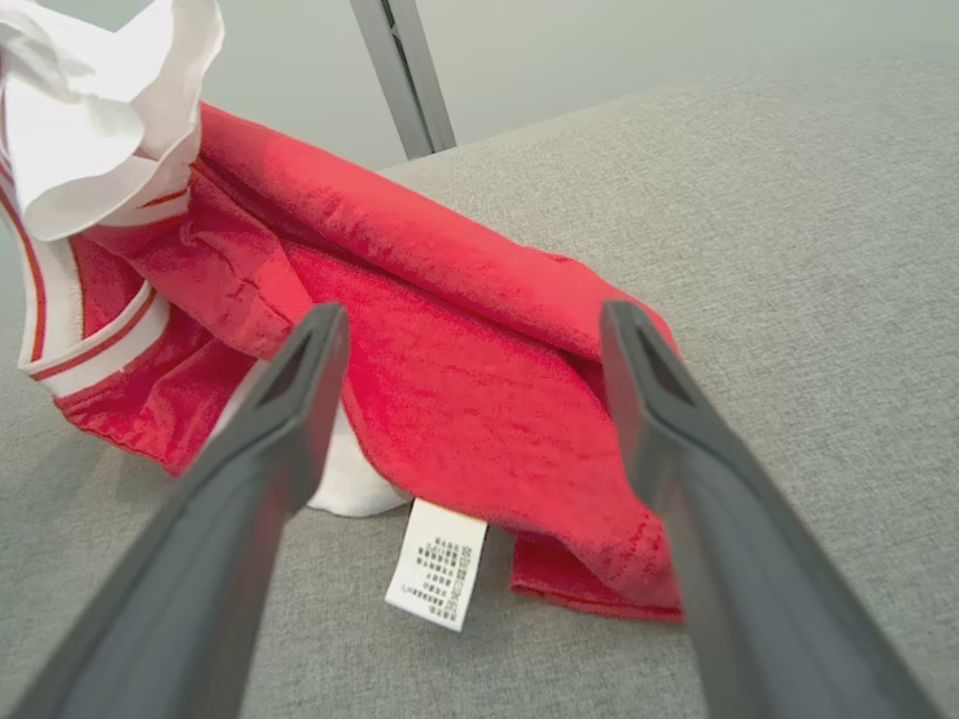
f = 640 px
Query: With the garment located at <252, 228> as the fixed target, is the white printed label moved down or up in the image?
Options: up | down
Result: up
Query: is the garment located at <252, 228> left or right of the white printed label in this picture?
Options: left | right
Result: left
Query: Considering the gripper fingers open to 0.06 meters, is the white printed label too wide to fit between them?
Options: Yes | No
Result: No
